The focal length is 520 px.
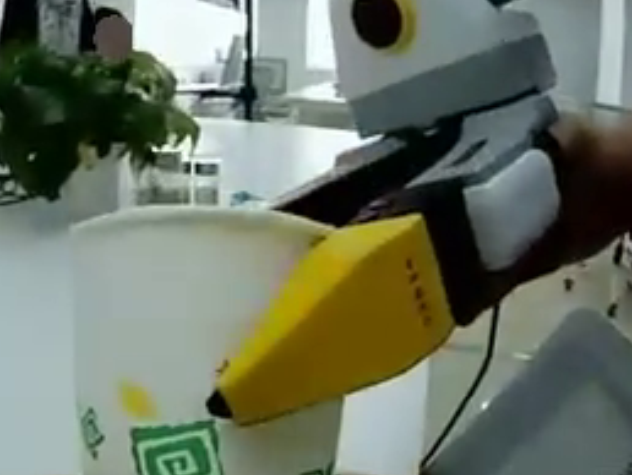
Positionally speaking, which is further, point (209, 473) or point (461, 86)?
point (461, 86)

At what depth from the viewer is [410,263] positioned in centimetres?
9.4

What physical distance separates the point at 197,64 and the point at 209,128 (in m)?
3.78

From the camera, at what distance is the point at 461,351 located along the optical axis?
2011mm

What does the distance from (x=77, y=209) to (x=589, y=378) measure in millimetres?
768

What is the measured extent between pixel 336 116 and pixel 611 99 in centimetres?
285.3

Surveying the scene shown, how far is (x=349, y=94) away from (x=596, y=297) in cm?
277.2

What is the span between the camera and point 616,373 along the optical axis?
261 mm

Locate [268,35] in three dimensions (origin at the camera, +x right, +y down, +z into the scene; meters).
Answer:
(-0.470, -2.271, 5.529)

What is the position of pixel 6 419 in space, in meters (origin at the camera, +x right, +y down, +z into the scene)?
(-0.240, 0.149, 0.341)

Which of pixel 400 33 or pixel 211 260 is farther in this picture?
pixel 400 33

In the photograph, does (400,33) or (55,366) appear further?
(55,366)

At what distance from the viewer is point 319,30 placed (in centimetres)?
540.5

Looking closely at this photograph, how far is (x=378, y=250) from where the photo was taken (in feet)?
0.29

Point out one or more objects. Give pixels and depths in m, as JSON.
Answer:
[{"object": "potted plant", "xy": [69, 118], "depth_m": 0.673}, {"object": "white paper cup", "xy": [197, 388], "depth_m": 0.086}]

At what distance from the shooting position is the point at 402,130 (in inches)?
7.52

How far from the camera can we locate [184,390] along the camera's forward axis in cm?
8.6

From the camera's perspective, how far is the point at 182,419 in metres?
0.09
